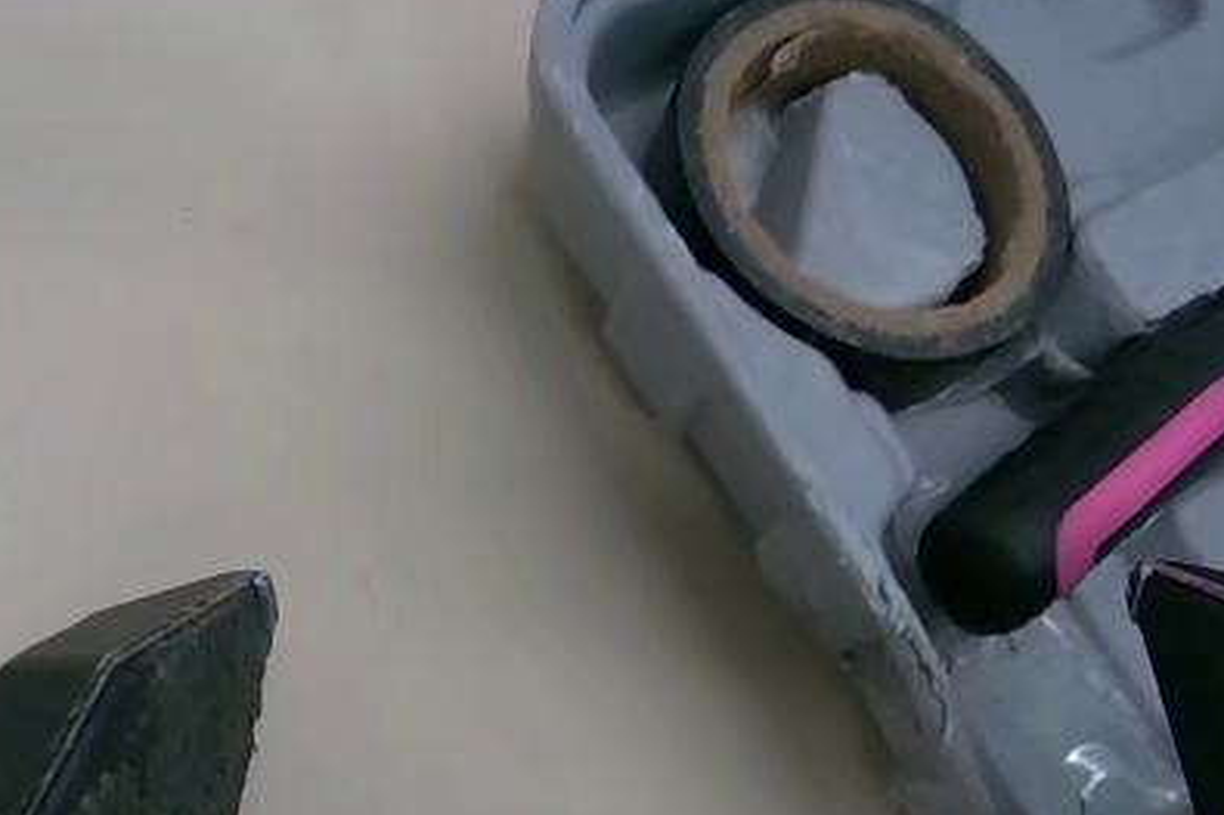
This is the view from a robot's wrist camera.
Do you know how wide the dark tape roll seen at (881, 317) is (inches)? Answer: 1.6 in
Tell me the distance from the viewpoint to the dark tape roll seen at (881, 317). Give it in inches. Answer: 4.5 in
